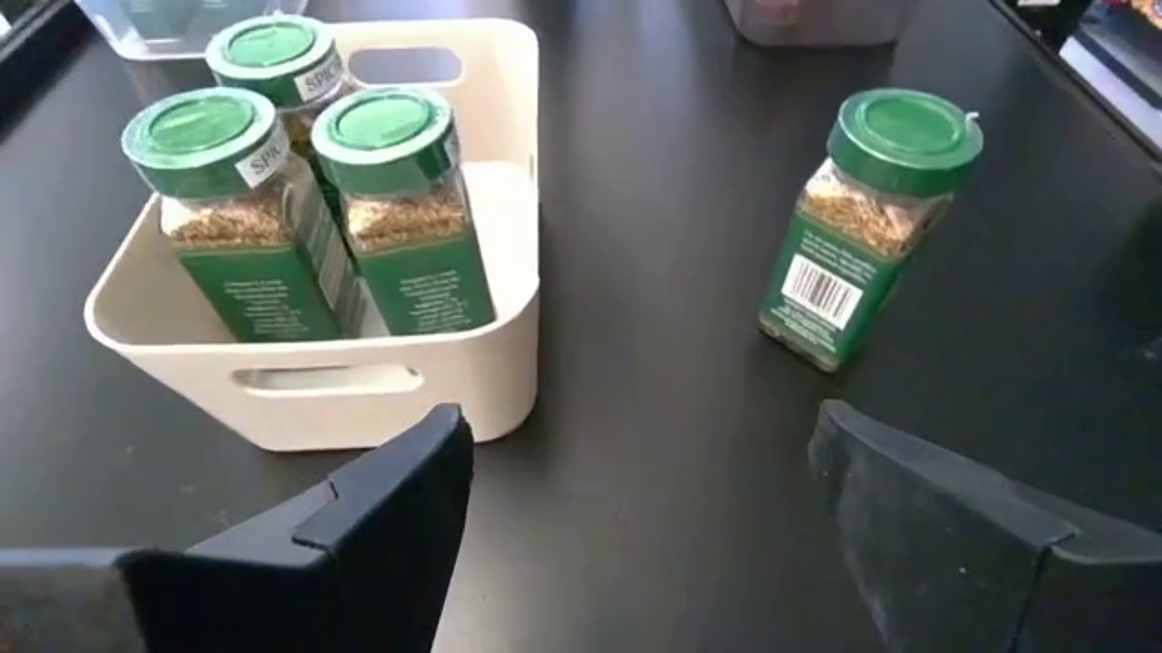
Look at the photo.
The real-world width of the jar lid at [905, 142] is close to 0.04 metres.
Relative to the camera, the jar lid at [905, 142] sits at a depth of 0.18 metres.
